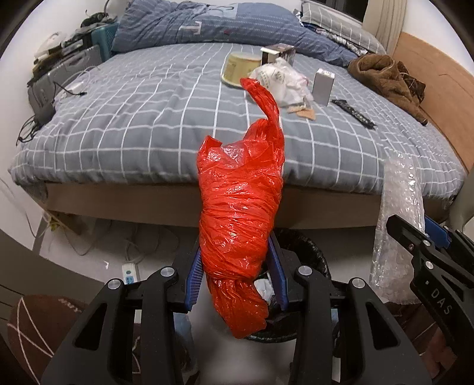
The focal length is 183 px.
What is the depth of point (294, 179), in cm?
25.7
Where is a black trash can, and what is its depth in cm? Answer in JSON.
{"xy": [308, 252], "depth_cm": 42.5}
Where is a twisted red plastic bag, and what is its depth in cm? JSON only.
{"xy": [240, 213], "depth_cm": 9.7}
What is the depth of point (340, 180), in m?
0.256
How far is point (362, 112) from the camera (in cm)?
34.9
